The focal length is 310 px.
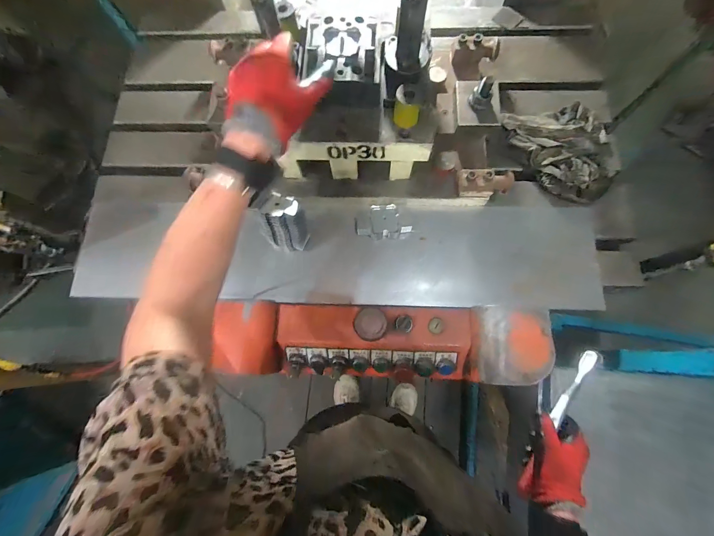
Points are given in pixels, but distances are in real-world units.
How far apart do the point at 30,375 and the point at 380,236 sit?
136.3cm

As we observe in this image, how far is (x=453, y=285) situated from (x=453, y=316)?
57 mm

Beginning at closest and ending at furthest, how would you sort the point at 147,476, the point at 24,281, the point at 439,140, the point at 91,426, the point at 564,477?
the point at 147,476 → the point at 91,426 → the point at 564,477 → the point at 439,140 → the point at 24,281

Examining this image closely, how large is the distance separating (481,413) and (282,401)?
83.2cm

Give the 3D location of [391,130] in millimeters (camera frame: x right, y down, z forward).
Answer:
(56, -224, 509)

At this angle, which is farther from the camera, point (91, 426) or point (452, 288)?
point (452, 288)

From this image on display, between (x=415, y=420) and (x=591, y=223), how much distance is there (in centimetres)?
104.8

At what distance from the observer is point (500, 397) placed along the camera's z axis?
1.216m

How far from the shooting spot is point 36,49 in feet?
5.588

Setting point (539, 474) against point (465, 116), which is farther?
point (465, 116)

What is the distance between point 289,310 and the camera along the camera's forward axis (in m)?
0.586

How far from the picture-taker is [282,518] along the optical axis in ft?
0.703

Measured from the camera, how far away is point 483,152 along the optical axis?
612mm

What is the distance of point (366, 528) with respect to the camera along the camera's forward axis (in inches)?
8.58

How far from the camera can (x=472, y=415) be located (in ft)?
4.196

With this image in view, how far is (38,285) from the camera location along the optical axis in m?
1.592

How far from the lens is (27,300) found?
5.204ft

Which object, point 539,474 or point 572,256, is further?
point 572,256

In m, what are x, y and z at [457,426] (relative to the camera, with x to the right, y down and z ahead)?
(0.417, 0.655, 1.287)

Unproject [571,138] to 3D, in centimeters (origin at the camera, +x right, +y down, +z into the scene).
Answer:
(39.7, -24.0, 57.7)

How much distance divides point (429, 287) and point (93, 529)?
0.515 meters

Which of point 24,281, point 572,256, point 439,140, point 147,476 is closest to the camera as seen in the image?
point 147,476

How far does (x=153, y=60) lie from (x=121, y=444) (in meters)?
0.959
